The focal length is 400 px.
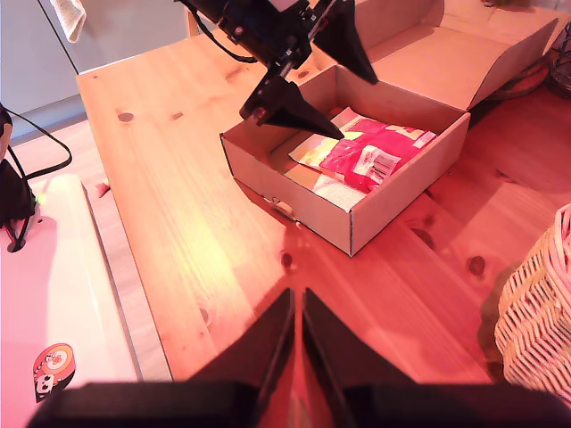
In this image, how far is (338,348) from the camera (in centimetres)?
9.1

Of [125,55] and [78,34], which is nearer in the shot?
[78,34]

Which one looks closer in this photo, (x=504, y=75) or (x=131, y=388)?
(x=131, y=388)

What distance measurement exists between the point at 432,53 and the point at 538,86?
0.155 meters

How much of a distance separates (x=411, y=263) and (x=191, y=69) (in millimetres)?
535

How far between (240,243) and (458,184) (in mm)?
256

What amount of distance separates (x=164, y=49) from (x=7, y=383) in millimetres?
645

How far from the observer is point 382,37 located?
588mm

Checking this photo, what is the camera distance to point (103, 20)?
5.827ft

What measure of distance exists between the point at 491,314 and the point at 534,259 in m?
0.129

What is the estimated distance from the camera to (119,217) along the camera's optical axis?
48.9 cm

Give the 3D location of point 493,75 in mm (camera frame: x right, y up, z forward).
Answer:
(221, 154, 444)

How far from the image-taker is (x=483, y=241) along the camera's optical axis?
0.408m

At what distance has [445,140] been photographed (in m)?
0.425

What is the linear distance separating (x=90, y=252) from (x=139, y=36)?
5.728 feet

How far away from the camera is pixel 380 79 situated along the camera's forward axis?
0.513 m

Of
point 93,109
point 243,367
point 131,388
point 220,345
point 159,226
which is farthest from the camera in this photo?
point 93,109

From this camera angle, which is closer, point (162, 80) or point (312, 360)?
point (312, 360)

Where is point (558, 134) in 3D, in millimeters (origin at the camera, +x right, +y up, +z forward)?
(329, 101, 501)

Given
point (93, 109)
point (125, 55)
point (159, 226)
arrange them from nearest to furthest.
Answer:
point (159, 226), point (93, 109), point (125, 55)

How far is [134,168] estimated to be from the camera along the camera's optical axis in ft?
1.797

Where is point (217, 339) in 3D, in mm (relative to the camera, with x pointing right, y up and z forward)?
(-68, -112, 368)

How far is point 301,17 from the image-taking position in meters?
0.365
